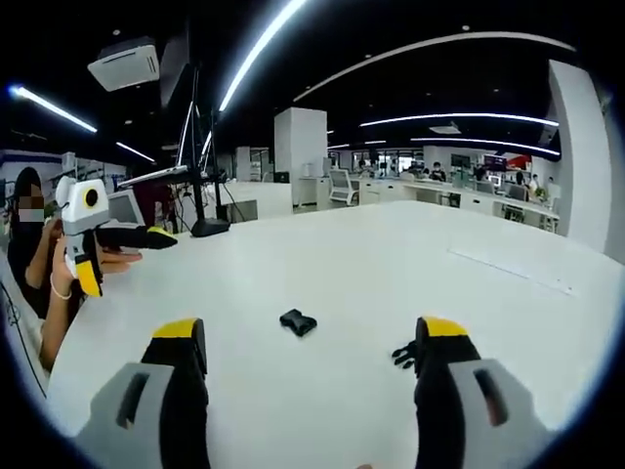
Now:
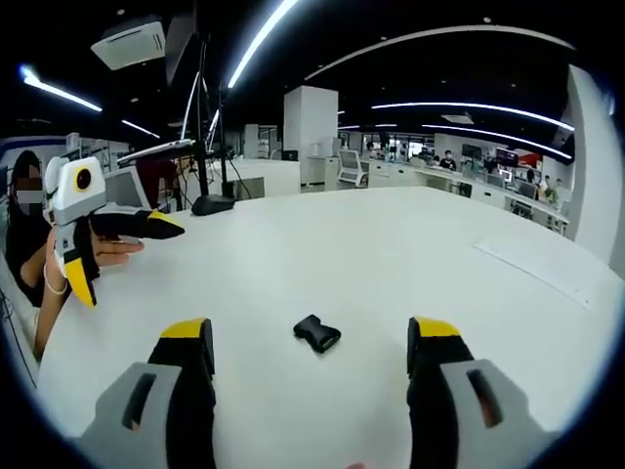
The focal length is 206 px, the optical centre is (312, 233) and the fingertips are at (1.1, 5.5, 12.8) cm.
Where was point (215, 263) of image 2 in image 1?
[214, 276]
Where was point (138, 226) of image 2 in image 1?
[138, 239]
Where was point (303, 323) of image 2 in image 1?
[286, 315]
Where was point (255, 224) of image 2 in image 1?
[250, 243]
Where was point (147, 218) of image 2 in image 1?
[147, 231]
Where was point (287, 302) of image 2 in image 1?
[278, 305]
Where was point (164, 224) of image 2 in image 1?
[162, 236]
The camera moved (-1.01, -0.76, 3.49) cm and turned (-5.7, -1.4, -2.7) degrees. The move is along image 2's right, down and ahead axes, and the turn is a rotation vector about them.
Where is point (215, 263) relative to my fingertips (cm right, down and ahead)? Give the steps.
Match in image 1: (214, 276)
Lens distortion: too large to triangulate
Estimated depth: about 23.3 cm
Right of the camera: about -12.0 cm
Down from the camera: about 3.7 cm
Offset = (right, down, depth) - fingertips = (-12.0, 3.7, 23.3) - (1.1, 5.5, 12.8) = (-13.1, -1.8, 10.5) cm
Between the fingers? no
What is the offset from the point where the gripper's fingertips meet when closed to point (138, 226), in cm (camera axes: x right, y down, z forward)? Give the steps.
Match in image 1: (138, 239)
Lens distortion: too large to triangulate
Estimated depth: about 18.7 cm
Right of the camera: about -21.6 cm
Down from the camera: about -0.9 cm
Offset = (right, down, depth) - fingertips = (-21.6, -0.9, 18.7) - (1.1, 5.5, 12.8) = (-22.7, -6.4, 5.9) cm
Between the fingers? no
